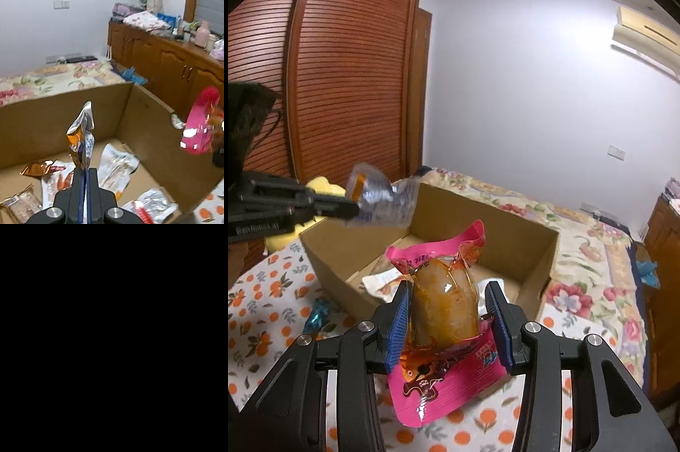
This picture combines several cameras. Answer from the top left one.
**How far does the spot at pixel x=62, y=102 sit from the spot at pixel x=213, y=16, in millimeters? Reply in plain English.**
The distance of the spot at pixel x=213, y=16 from the spot at pixel x=62, y=102 is about 1843 mm.

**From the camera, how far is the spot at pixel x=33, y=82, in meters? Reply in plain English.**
The distance from the camera to the spot at pixel x=33, y=82 is 1.130 m.

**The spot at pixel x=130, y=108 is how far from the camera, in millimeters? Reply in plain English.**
The spot at pixel x=130, y=108 lies at roughly 368 mm from the camera.

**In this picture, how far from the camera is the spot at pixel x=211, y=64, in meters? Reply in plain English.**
In this image, the depth of the spot at pixel x=211, y=64 is roughly 1.247 m.

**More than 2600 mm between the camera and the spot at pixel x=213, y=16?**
No.

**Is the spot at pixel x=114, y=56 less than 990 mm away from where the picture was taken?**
No.

